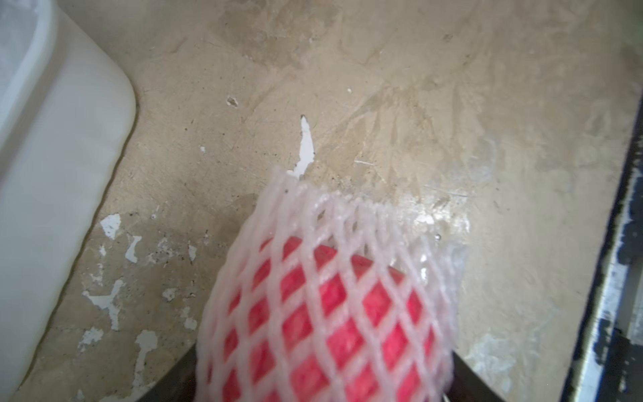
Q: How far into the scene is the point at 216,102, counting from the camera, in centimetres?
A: The point at 216,102 sits about 16 cm away.
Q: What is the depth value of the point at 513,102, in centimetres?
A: The point at 513,102 sits about 15 cm away.
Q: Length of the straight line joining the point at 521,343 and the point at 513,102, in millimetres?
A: 142 mm
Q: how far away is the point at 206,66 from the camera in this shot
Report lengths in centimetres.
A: Roughly 17 cm.
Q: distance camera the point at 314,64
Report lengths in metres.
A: 0.16 m from the camera.
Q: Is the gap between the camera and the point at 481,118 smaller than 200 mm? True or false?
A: True
